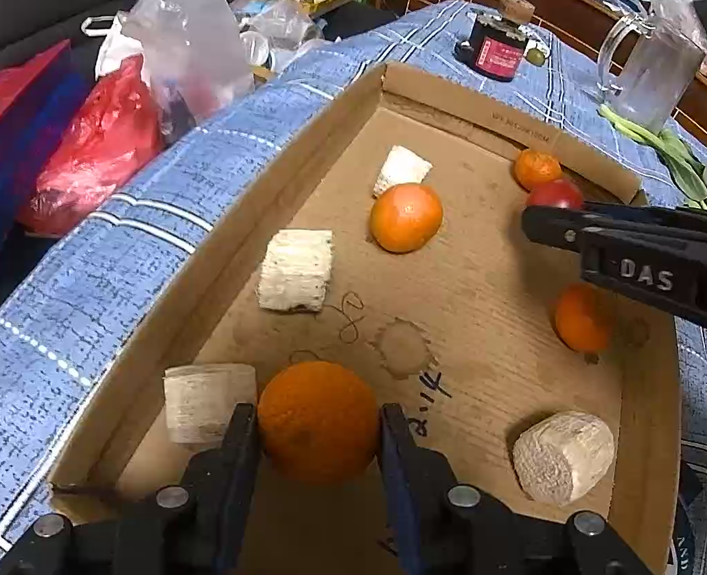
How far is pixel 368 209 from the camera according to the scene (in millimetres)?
216

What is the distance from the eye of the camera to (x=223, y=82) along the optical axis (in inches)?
24.42

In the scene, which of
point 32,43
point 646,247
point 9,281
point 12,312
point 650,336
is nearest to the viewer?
point 646,247

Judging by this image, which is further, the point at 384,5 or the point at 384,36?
the point at 384,5

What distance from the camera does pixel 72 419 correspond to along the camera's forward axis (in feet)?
0.382

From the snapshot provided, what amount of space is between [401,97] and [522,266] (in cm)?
14.6

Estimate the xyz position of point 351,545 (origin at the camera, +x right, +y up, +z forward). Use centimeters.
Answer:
(0.1, -8.7, 12.3)

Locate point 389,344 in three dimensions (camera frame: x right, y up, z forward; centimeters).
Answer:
(1.5, -2.3, 17.1)

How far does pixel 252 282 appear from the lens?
0.177m

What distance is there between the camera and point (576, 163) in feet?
0.838

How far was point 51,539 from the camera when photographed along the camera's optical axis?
52mm

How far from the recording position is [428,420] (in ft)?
0.507

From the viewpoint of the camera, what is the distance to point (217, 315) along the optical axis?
0.528 ft

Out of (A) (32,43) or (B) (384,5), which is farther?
(B) (384,5)

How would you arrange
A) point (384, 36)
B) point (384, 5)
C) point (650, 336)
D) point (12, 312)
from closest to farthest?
1. point (12, 312)
2. point (650, 336)
3. point (384, 36)
4. point (384, 5)

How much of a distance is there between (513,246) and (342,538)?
0.173 metres

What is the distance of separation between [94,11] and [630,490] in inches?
42.09

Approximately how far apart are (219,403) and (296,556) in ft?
0.190

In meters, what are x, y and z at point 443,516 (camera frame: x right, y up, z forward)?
(0.018, -0.044, 0.072)

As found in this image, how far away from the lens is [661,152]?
1.229 ft

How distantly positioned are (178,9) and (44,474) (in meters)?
0.623

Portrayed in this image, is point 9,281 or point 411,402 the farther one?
point 9,281

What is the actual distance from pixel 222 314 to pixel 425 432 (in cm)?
9.3
